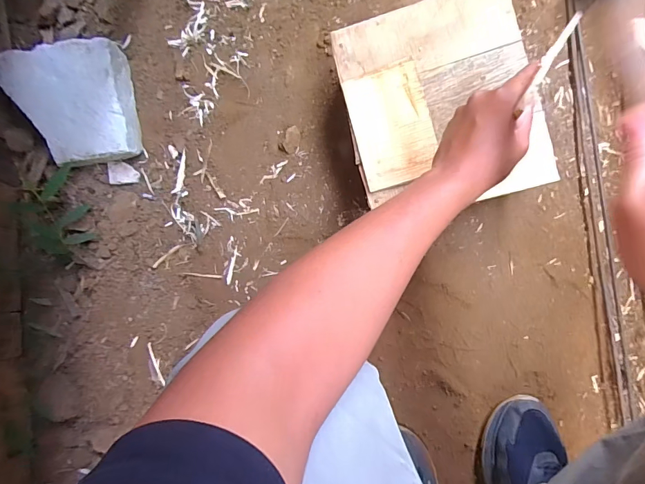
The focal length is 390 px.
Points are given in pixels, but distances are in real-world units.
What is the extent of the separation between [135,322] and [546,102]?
811mm

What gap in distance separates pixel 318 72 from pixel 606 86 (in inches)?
18.39

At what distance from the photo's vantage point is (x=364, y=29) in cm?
51.9

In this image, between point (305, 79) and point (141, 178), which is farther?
point (141, 178)

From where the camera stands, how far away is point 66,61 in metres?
0.667

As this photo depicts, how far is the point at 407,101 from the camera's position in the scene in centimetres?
49.7

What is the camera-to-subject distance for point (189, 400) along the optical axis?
0.178 meters

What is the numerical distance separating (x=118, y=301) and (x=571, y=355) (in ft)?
2.552

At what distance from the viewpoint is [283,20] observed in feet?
2.248

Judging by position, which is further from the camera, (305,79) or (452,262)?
(305,79)

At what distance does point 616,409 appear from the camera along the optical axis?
58.1 cm

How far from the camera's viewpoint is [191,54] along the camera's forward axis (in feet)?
2.309

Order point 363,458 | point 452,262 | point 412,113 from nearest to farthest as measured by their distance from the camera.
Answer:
point 363,458 → point 412,113 → point 452,262

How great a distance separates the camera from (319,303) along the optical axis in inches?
9.22

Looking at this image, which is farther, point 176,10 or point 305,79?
point 176,10

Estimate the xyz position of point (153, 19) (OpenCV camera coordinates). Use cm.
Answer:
(-31.2, -41.1, 74.8)

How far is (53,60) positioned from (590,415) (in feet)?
3.377

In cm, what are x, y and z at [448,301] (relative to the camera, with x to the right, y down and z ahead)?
(18.9, 8.9, 57.1)

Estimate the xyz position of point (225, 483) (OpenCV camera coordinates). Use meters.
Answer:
(-0.038, 0.096, 0.151)

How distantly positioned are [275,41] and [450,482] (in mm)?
759

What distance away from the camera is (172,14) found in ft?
2.433

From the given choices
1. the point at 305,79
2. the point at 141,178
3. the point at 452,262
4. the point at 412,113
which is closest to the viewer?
the point at 412,113

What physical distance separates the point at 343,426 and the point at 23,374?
72.4cm
